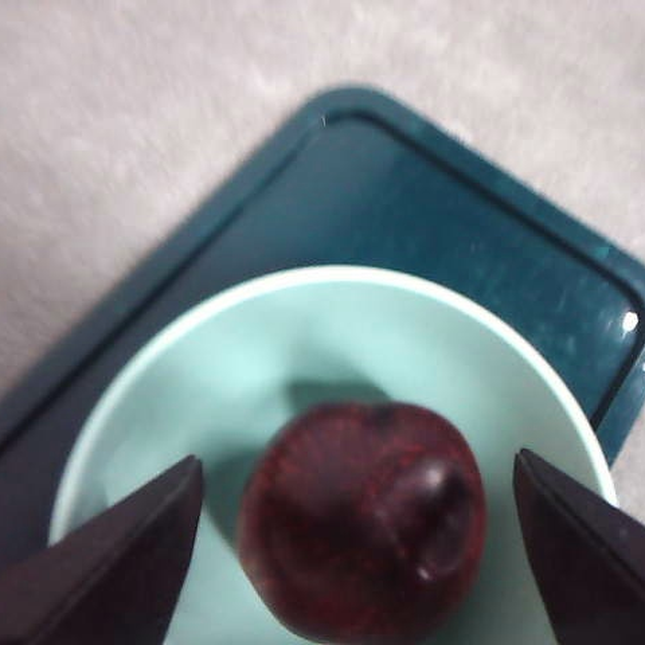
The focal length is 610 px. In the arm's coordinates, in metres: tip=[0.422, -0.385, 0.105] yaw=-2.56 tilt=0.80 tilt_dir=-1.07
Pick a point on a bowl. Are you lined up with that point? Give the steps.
Bowl: at (294, 339)
Spot straight below the gripper: (361, 481)
Error right in the image ≈ -0.017 m
Error up in the image ≈ 0.042 m
Image right, in the arm's axes = (cos(yaw), sin(yaw)) = (cos(-2.56), sin(-2.56)) = (-0.836, -0.549)
Image up, in the arm's axes = (-sin(yaw), cos(yaw)) = (0.549, -0.836)
Move = error right × image right + error up × image up = -0.017 × (-0.836, -0.549) + 0.042 × (0.549, -0.836) = (0.037, -0.026) m
New position = tip + move = (0.422, -0.385) + (0.037, -0.026) = (0.459, -0.411) m
Distance to move = √(0.037² + (-0.026)²) = 0.045 m
Lined up (within 0.02 m)? 0.045 ≥ 0.02, so no
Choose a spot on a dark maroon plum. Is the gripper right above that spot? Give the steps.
Dark maroon plum: at (360, 530)
Spot straight below the gripper: (361, 481)
Error right in the image ≈ 0.000 m
Error up in the image ≈ -0.011 m
Image right, in the arm's axes = (cos(yaw), sin(yaw)) = (cos(-2.56), sin(-2.56)) = (-0.836, -0.549)
Image up, in the arm's axes = (-sin(yaw), cos(yaw)) = (0.549, -0.836)
Move = error right × image right + error up × image up = 0.000 × (-0.836, -0.549) + (-0.011) × (0.549, -0.836) = (-0.006, 0.009) m
New position = tip + move = (0.422, -0.385) + (-0.006, 0.009) = (0.416, -0.376) m
Distance to move = √((-0.006)² + 0.009²) = 0.011 m
Lined up (within 0.02 m)? 0.011 < 0.02, so yes
